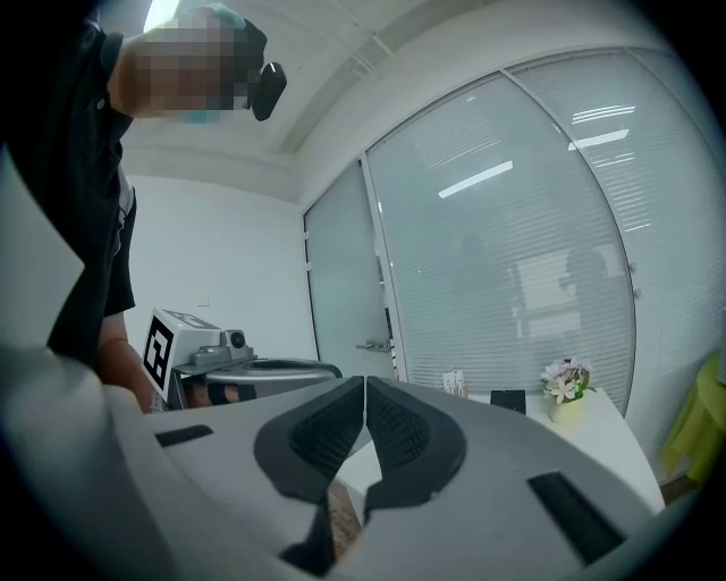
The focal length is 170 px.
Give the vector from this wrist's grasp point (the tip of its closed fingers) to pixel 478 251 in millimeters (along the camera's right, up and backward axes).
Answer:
(503, 215, -548)

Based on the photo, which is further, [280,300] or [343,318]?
[280,300]

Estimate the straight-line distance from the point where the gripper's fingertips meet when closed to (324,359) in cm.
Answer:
150.5

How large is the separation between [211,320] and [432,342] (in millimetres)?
1505

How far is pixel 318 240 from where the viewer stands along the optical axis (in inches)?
59.26

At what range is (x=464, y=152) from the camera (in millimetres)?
644

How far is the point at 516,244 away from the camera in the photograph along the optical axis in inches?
21.27

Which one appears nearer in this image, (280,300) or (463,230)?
(463,230)

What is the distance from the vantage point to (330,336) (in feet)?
4.495

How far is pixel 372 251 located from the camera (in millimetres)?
1030

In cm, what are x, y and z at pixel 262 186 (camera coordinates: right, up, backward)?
(-109.9, 111.2, -154.4)

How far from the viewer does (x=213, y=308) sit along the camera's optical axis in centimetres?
105.8

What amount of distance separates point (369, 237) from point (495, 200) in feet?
2.335

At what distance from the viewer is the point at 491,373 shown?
0.599 metres

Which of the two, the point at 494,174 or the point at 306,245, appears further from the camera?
the point at 306,245

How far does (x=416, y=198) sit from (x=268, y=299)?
135.4cm

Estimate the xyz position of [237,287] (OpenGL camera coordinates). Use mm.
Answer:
(-1024, 9, -1210)

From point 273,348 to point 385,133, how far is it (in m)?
1.857

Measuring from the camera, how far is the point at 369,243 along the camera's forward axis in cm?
105.2

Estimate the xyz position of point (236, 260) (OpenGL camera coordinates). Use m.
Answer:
(-1.067, 0.238, -1.237)

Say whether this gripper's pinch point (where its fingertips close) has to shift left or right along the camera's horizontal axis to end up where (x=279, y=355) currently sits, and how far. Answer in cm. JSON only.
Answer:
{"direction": "left", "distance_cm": 70.8}

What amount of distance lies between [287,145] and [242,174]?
780 mm

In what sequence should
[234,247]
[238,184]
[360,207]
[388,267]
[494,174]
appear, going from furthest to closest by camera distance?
1. [238,184]
2. [234,247]
3. [360,207]
4. [388,267]
5. [494,174]

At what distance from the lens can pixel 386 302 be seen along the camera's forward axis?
95.7 cm

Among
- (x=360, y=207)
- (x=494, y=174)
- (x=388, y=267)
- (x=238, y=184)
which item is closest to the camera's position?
(x=494, y=174)

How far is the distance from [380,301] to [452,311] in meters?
0.397

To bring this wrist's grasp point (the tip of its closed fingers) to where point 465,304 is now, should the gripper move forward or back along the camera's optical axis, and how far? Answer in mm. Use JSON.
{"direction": "forward", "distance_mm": 588}
